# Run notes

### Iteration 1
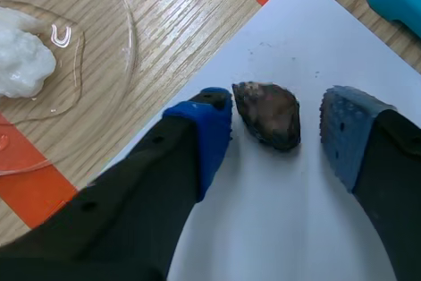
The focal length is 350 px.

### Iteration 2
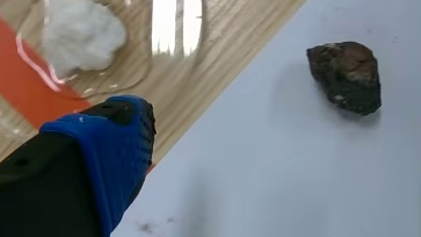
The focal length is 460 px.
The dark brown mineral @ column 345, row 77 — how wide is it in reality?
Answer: 20 mm
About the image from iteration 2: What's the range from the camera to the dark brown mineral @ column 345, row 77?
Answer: 140 mm
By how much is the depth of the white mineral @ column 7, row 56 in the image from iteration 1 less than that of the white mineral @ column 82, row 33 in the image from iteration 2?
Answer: 34 mm
